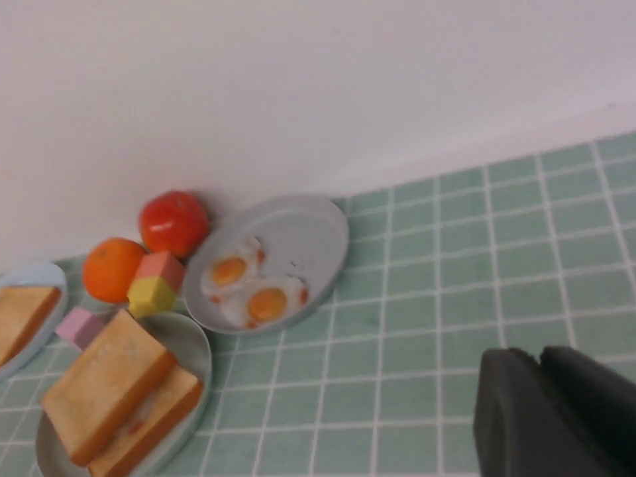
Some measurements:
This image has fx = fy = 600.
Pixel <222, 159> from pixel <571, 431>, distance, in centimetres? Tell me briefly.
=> Best guess: 61.8 cm.
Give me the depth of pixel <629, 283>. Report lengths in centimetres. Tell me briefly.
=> Maybe 45.9 cm.
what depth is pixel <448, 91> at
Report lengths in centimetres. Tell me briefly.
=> That's 59.8 cm.
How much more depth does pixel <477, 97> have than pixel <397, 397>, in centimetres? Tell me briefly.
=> Pixel <477, 97> is farther by 13.7 cm.
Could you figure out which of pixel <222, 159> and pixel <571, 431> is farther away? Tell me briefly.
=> Pixel <222, 159> sits farther back.
